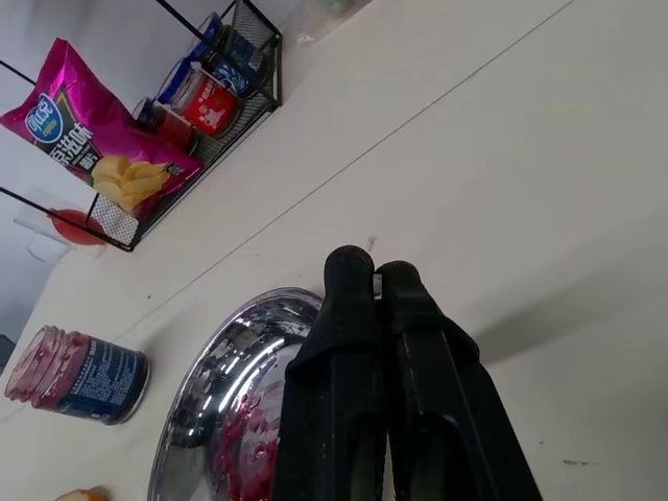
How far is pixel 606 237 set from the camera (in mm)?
133

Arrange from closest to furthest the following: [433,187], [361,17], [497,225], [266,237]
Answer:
[497,225], [433,187], [266,237], [361,17]

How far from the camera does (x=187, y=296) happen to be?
1.144ft

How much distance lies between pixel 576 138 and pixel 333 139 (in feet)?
0.57

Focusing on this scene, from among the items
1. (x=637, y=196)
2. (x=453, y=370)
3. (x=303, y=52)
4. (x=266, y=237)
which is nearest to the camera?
(x=453, y=370)

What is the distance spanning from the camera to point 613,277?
0.13 m

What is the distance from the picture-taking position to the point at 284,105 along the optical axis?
15.70 inches

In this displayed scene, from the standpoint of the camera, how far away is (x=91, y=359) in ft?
0.96

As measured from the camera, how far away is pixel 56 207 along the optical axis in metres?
0.62

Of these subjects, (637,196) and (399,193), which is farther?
(399,193)

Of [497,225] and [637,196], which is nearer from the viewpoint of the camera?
[637,196]

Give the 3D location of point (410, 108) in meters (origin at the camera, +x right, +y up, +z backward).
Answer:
(0.049, 0.088, -0.250)

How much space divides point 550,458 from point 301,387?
0.297ft

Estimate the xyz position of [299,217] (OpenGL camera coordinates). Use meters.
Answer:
(-0.021, 0.023, -0.280)

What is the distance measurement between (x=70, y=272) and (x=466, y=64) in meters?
0.77

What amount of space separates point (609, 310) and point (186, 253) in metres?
0.35

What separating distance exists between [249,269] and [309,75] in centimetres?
20.9

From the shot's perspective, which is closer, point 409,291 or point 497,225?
point 409,291

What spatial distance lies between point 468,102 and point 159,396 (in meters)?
0.28

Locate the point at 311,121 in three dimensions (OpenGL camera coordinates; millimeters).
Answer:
(-16, 108, -341)

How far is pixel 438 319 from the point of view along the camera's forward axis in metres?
0.07

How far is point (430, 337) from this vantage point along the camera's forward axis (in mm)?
68

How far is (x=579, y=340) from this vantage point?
12.4 cm
